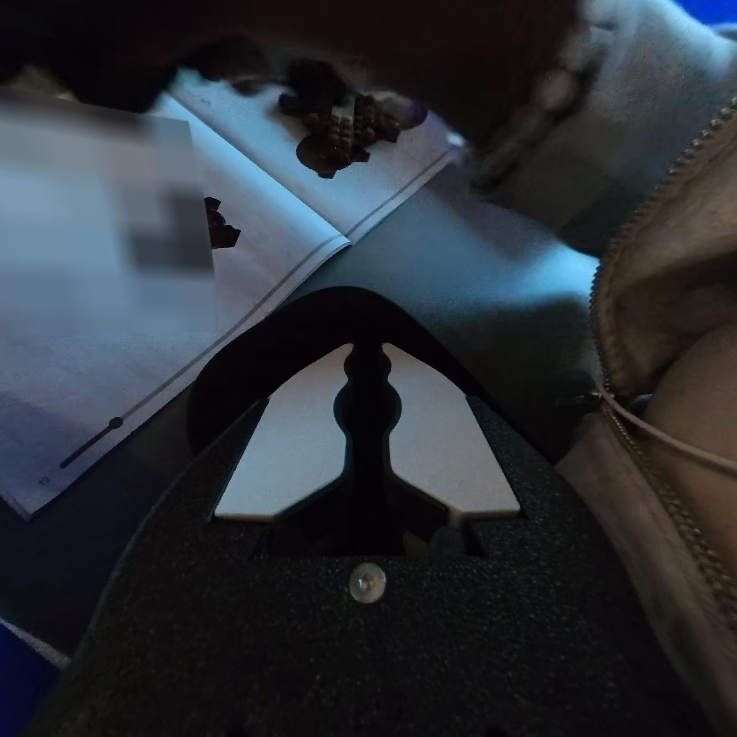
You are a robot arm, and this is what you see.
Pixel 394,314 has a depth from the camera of 166 millimeters.
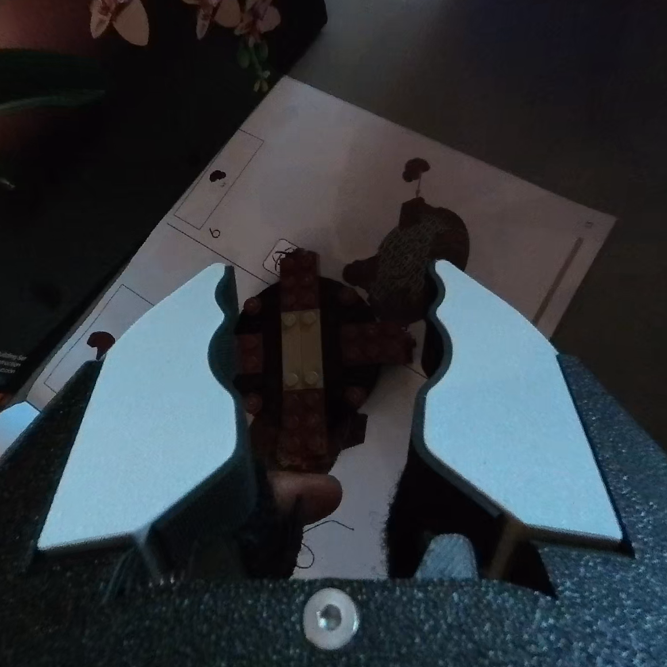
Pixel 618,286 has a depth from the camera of 182 millimeters.
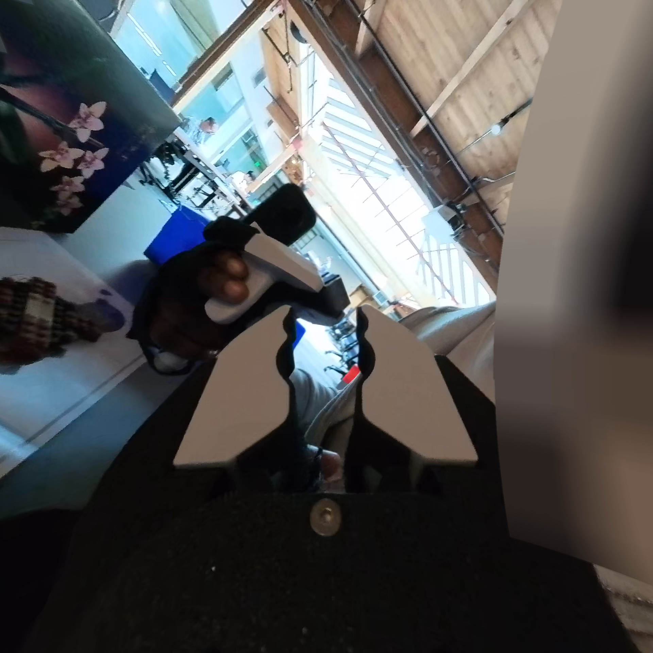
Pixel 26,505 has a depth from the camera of 140 millimeters.
